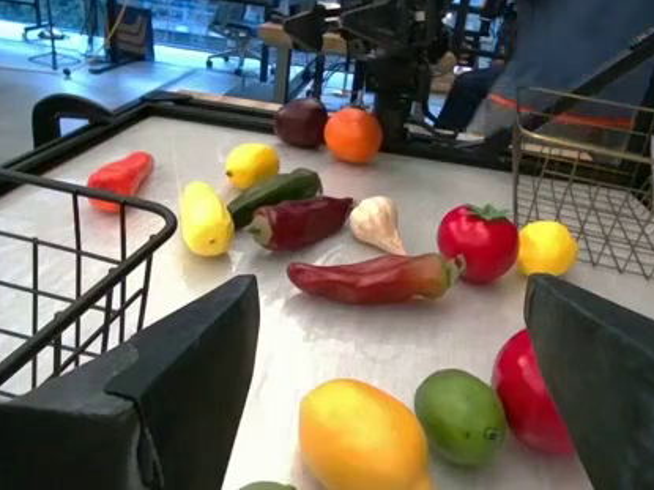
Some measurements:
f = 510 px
Prompt: Fingertips to the red tomato @ (478, 235), what's the distance in centimetres? Return JSON.
Response: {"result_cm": 33.3}

Prompt: What forward distance along the approach axis separates the fingertips from the long red pepper @ (388, 279) in centimetres? Return JSON.
Response: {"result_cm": 25.5}

